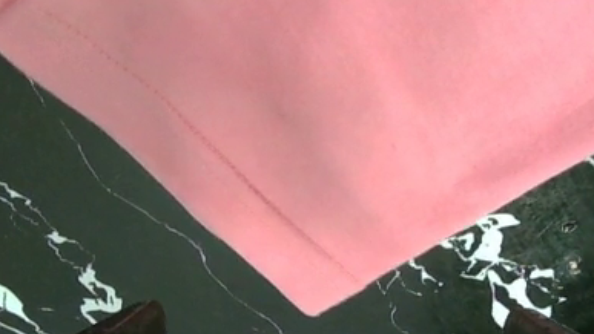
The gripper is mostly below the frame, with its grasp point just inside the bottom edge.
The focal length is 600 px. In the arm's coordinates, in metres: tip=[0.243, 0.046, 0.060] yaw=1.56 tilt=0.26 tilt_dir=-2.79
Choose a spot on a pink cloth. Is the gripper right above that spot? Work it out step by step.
Pink cloth: at (346, 60)
Spot straight below the gripper: (350, 223)
Gap right in the image ≈ -0.003 m
Gap up in the image ≈ 0.051 m
Image right, in the arm's axes = (cos(yaw), sin(yaw)) = (cos(1.56), sin(1.56)) = (0.011, 1.000)
Image up, in the arm's axes = (-sin(yaw), cos(yaw)) = (-1.000, 0.011)
Move = gap right × image right + gap up × image up = -0.003 × (0.011, 1.000) + 0.051 × (-1.000, 0.011) = (-0.051, -0.002) m
Target = tip + move = (0.243, 0.046) + (-0.051, -0.002) = (0.192, 0.044) m
Distance to move = √((-0.051)² + (-0.002)²) = 0.051 m
Lined up (within 0.02 m)? 0.051 ≥ 0.02, so no
